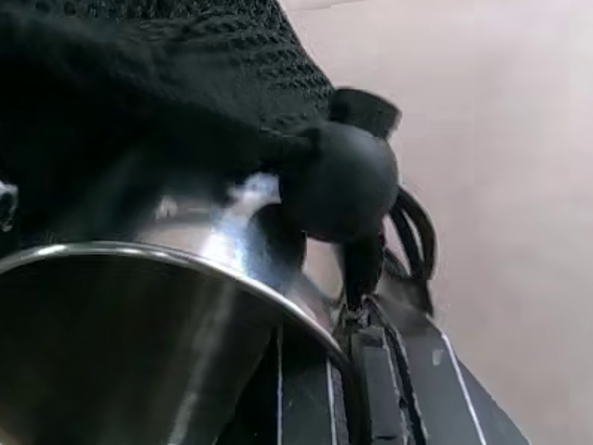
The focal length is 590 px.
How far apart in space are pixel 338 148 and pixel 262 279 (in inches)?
0.90

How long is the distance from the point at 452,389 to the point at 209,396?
5.8cm

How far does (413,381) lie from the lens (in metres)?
0.068

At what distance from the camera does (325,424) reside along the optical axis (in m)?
0.063

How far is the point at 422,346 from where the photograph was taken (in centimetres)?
7.5

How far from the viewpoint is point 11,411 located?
0.290 feet

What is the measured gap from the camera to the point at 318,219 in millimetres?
84

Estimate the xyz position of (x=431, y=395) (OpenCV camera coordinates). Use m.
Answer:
(0.015, 0.020, 0.066)

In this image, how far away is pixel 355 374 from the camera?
0.073 metres

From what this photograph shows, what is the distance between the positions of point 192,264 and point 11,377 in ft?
0.138

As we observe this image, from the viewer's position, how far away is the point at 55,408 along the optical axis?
96 mm

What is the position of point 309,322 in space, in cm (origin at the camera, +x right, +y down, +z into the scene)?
(0.2, 1.2, 7.2)

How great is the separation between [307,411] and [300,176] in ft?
0.109

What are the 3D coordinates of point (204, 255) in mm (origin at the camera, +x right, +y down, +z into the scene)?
(-11, 4, 69)

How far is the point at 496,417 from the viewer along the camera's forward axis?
0.065 metres

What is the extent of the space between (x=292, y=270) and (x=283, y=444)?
24mm

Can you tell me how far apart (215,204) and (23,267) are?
2.9 centimetres

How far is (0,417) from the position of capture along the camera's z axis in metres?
0.086
